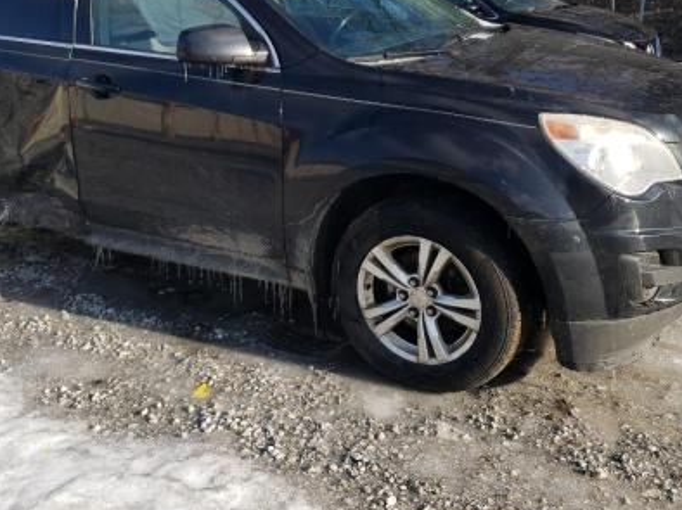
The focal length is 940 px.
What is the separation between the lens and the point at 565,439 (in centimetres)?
365

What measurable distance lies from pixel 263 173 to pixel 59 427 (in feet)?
4.43

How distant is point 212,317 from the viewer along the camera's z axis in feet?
15.8

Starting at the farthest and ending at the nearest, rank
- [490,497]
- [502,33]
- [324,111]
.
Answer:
[502,33] > [324,111] > [490,497]

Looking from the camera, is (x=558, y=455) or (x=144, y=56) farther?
(x=144, y=56)

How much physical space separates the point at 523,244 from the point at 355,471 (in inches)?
42.3

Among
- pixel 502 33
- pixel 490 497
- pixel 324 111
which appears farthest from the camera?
pixel 502 33

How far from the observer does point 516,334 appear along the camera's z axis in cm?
376

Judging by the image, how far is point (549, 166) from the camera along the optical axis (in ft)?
11.6

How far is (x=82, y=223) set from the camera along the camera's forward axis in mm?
4808

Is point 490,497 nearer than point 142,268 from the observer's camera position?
Yes

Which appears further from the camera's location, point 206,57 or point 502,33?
point 502,33

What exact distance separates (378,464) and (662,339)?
5.70ft

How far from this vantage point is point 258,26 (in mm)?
4086

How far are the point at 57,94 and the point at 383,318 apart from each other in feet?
6.69

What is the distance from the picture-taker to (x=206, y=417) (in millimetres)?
3801

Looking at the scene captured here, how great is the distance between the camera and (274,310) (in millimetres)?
4888

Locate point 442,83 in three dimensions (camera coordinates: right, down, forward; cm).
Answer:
(41, -69, 375)

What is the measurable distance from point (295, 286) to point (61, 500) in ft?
4.74

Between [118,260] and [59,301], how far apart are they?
674mm

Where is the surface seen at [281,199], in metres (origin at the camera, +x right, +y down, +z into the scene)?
(-0.26, -0.24, 4.07)

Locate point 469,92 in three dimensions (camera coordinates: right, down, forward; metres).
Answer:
(0.51, -0.64, 3.69)

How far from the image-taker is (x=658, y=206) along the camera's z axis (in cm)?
356
